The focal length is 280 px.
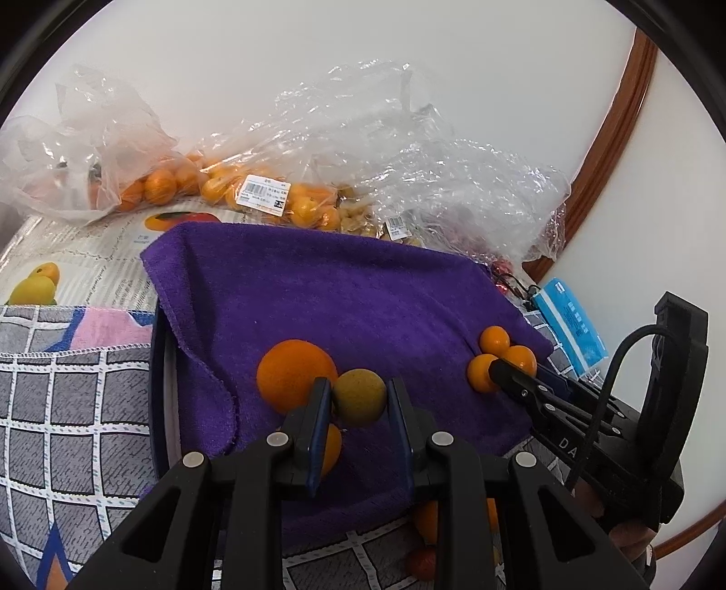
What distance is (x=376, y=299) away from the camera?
0.819 feet

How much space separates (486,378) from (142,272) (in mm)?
287

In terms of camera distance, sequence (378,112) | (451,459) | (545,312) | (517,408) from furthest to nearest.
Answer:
(545,312), (378,112), (517,408), (451,459)

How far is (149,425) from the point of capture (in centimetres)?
8.3

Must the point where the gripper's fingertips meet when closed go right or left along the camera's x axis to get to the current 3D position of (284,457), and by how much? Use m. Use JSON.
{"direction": "left", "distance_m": 0.022}

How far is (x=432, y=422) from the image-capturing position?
0.288ft

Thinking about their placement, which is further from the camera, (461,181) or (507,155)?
(461,181)

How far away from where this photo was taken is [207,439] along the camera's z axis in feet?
0.373

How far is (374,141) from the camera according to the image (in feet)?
0.957

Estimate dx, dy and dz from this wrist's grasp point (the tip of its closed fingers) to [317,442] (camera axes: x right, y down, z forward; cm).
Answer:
(-1.3, 0.5, -5.1)

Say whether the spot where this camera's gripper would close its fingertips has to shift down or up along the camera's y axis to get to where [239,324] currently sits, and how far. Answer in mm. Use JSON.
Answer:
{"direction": "up", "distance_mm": 29}

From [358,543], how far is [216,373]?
12.2 centimetres

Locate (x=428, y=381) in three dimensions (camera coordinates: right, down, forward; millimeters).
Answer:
(53, 51, 206)

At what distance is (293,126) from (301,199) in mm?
90

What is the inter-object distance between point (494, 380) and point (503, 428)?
5.5 centimetres

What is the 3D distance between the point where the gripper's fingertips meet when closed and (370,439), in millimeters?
46

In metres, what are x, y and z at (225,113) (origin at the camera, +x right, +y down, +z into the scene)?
(-0.162, -0.245, 0.243)

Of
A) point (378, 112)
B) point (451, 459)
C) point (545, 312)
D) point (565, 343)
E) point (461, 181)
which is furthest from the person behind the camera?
point (545, 312)

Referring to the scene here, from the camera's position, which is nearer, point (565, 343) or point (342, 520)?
point (342, 520)

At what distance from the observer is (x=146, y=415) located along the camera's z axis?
0.358 feet

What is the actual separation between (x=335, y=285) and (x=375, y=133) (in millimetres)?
205

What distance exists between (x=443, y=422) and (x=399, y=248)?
0.172 meters

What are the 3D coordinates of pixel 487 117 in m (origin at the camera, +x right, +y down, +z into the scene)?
(0.212, -0.327, 0.338)

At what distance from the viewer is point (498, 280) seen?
0.383 m

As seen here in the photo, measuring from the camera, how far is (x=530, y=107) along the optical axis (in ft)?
1.063

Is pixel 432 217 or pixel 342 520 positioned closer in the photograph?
pixel 342 520

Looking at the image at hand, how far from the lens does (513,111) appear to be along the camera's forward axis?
13.01 inches
